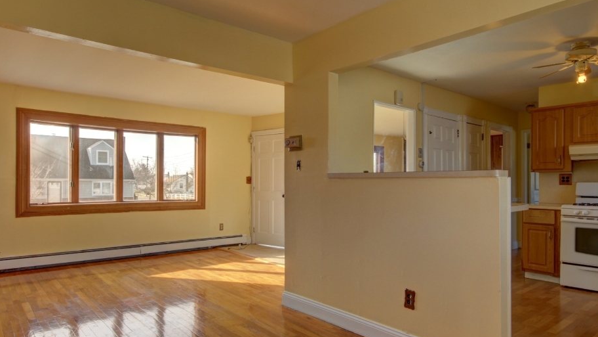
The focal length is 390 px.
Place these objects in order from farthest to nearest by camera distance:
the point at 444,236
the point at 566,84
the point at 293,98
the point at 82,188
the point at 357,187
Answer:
the point at 82,188, the point at 566,84, the point at 293,98, the point at 357,187, the point at 444,236

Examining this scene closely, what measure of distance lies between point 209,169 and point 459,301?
530cm

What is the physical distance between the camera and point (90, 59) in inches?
158

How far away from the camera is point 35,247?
5.25m

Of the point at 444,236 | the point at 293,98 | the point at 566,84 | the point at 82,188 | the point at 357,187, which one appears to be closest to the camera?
the point at 444,236

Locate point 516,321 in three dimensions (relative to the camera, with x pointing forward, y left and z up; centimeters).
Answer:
(314, -181, -127)

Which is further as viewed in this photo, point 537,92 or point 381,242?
point 537,92

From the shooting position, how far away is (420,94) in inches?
188

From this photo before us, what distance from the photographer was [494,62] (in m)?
3.97

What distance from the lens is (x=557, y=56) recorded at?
12.4 feet

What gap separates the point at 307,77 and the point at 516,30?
1.76 meters

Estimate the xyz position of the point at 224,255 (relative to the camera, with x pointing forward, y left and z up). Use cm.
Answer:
(616, 116, -138)

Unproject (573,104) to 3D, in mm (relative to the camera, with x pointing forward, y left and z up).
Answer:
(4448, -3199, 744)

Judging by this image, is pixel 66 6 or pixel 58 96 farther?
pixel 58 96

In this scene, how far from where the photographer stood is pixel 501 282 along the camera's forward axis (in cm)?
216

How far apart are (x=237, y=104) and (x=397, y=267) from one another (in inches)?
166

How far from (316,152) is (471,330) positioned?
1826 millimetres

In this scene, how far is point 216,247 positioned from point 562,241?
16.8 ft

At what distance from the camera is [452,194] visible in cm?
242

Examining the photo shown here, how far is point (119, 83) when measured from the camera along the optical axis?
4.96 m

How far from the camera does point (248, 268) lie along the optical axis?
17.2 feet

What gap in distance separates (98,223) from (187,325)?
3319mm
